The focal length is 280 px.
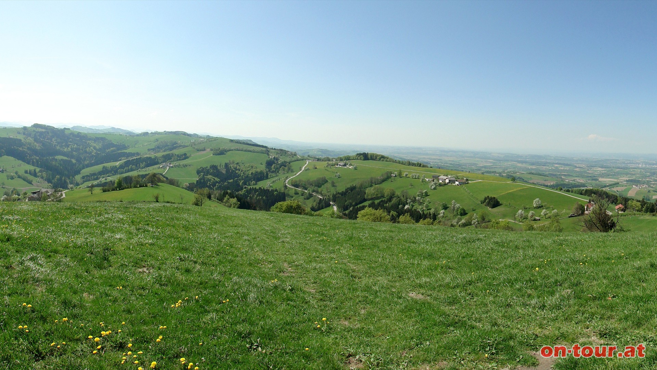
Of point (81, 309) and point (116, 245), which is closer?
point (81, 309)

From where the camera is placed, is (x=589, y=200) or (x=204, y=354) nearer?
(x=204, y=354)

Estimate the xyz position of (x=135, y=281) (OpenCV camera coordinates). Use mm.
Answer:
(-7779, 3872, 11109)

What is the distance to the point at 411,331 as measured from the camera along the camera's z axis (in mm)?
9484

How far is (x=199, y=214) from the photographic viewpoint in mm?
28625

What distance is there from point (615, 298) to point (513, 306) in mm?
3209

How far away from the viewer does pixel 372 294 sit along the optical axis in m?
12.8

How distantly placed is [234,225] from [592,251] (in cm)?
2645

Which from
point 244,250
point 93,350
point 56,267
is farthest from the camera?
point 244,250

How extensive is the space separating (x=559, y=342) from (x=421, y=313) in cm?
417

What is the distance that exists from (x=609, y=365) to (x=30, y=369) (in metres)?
13.3

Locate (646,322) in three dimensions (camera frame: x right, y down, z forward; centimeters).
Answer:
(921, 399, 797)

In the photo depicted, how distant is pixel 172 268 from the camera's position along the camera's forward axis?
1314cm

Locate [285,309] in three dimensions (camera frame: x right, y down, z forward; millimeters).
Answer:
(-1657, 4825, 10711)

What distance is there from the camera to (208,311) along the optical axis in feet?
32.3

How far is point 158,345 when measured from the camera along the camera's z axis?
761 cm

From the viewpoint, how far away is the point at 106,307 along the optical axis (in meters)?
8.97

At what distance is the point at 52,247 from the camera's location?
41.3 ft

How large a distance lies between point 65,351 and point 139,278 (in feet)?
15.8

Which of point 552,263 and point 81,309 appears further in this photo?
point 552,263

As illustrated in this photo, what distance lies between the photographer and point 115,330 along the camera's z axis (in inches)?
311

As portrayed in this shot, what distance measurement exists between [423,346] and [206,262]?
11.4 metres

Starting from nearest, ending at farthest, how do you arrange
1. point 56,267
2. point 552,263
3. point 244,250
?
point 56,267 < point 552,263 < point 244,250
